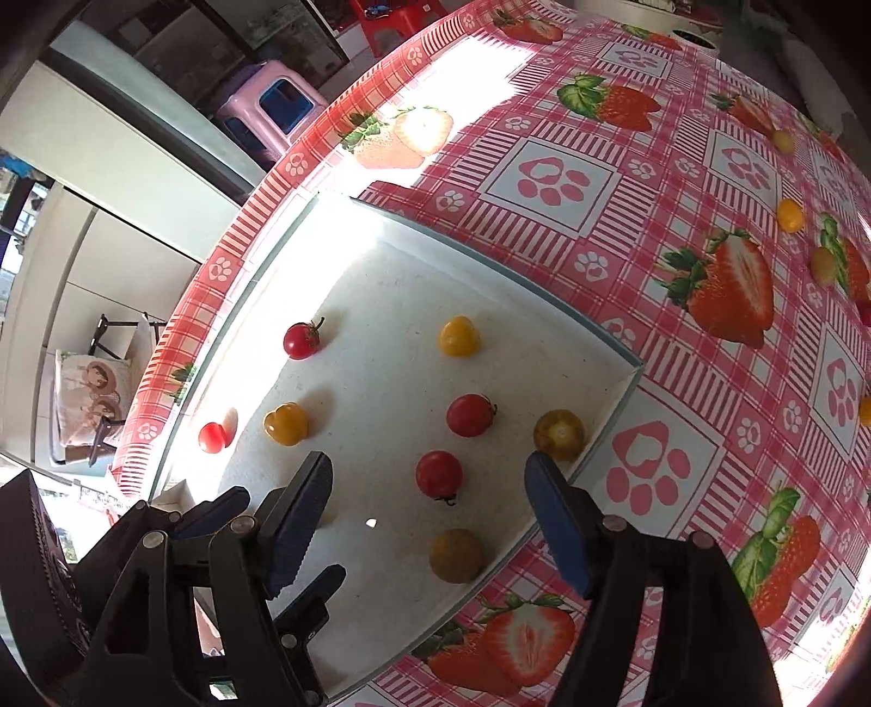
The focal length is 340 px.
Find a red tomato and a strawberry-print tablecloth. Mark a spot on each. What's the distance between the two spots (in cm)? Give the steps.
Red tomato: pixel (440, 475), depth: about 14.1 cm
Strawberry-print tablecloth: pixel (681, 229), depth: about 14.2 cm
Difference in the image plane: about 19.4 cm
Depth difference = 14.2 - 14.1 = 0.1 cm
Total distance = sqrt(difference in the image plane^2 + depth difference^2) = sqrt(19.4^2 + 0.1^2) = 19.4 cm
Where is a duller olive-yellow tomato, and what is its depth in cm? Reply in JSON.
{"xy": [456, 556], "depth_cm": 12.9}
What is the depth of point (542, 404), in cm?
15.0
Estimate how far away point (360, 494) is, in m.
0.17
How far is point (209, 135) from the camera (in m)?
0.75
